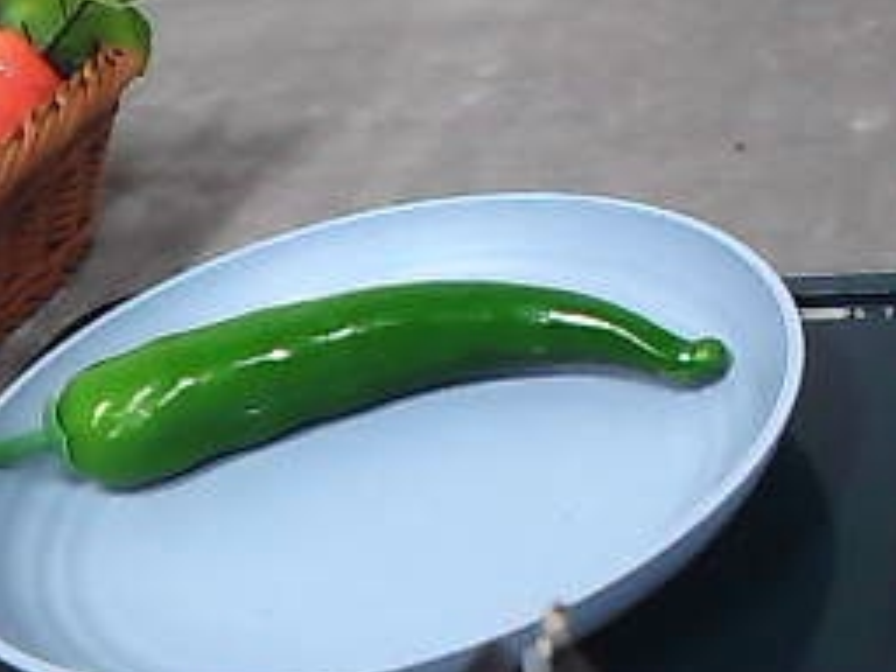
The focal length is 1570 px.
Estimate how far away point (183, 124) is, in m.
0.61
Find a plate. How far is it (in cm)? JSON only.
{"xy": [313, 579], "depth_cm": 34.8}
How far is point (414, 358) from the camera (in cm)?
39.0
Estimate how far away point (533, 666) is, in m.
0.12
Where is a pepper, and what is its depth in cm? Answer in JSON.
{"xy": [222, 386], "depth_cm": 38.0}
